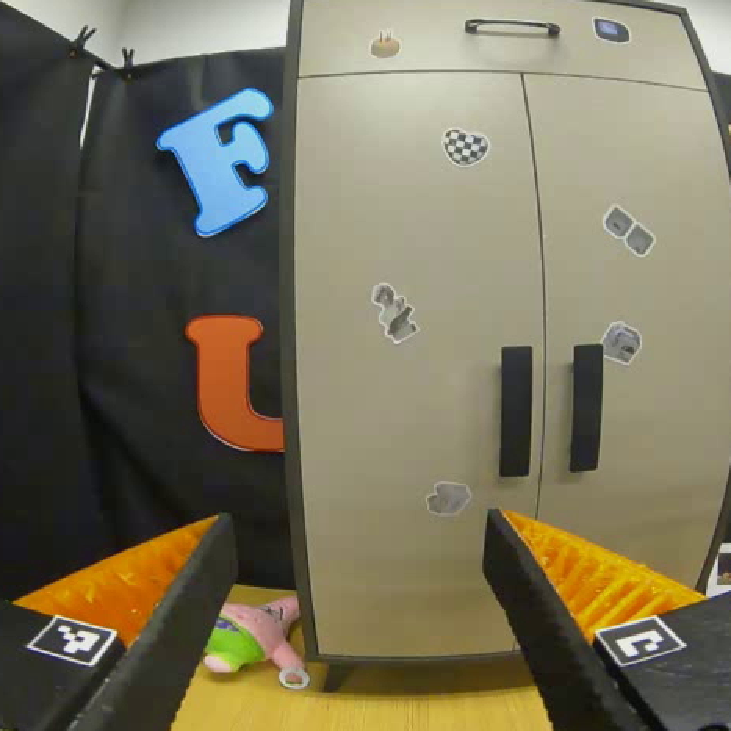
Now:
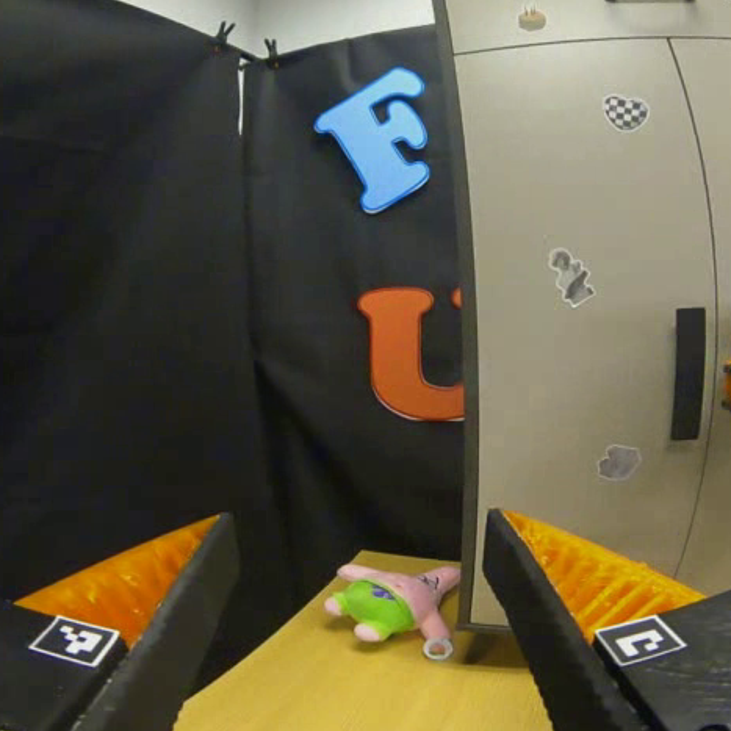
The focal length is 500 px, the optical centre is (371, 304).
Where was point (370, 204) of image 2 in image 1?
[203, 227]
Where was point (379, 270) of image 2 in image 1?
[205, 296]
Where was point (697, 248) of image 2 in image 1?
[526, 286]
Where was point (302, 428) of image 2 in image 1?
[130, 456]
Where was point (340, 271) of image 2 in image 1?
[168, 296]
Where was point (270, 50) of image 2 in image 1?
[125, 60]
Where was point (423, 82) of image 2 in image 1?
[272, 104]
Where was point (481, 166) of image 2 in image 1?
[311, 195]
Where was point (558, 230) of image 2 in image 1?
[383, 264]
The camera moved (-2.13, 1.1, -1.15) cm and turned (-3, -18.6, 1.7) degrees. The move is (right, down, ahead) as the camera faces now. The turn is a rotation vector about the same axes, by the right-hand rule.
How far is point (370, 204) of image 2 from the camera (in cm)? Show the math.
In image 1: (203, 227)
Lens distortion: too large to triangulate
Depth ~ 99.7 cm
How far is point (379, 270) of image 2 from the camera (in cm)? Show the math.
In image 1: (205, 296)
Lens distortion: small
Without the rotation = (205, 296) rotated by (3, 18.6, -1.7) degrees = (372, 273)
Shift in x = 372 - 379 = -7 px, too small to triangulate
Depth ~ 99.4 cm
